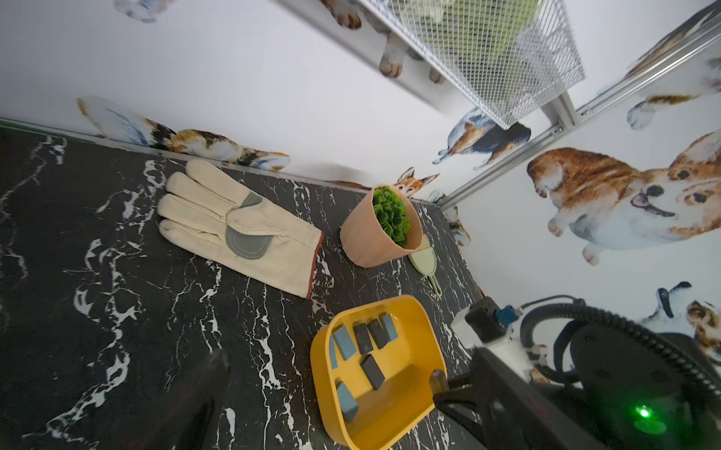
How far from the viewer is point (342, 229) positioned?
0.52 meters

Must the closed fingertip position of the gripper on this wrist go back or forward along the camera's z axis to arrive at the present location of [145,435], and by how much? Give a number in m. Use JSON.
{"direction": "back", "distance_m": 0.039}

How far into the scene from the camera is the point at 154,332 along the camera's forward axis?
11.00 inches

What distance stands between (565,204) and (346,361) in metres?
0.72

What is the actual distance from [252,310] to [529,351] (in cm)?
33.2

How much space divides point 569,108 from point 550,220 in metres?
0.29

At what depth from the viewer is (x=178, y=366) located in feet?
0.91

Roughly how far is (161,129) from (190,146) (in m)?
0.04

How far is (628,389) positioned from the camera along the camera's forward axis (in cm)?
16.6

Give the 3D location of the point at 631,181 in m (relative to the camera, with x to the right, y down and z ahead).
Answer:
(0.683, -0.089, 0.617)

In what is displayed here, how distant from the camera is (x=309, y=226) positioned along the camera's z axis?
473mm

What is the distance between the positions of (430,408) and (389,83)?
490mm

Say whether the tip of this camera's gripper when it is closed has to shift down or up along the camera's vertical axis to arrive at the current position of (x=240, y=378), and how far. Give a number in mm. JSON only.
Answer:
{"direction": "down", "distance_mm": 132}

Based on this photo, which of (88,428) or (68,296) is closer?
(88,428)

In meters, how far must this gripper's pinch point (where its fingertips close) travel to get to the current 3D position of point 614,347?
0.21

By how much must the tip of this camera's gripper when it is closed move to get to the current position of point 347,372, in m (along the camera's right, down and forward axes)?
(-0.008, 0.175, 0.300)

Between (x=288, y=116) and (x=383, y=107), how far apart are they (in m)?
0.17

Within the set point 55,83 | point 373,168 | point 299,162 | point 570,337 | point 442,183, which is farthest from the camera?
point 442,183

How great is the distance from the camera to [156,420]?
6.0cm

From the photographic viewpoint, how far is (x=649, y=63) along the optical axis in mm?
588

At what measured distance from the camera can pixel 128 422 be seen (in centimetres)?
23.9

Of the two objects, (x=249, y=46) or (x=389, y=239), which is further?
(x=389, y=239)

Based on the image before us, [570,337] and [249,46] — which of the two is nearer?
[570,337]

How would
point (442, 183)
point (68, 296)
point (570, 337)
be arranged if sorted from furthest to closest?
point (442, 183) > point (68, 296) > point (570, 337)

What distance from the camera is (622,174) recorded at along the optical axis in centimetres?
62.8

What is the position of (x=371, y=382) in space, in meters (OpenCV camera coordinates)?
(0.030, 0.248, 0.408)

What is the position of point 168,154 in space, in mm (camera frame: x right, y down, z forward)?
(-285, -94, 389)
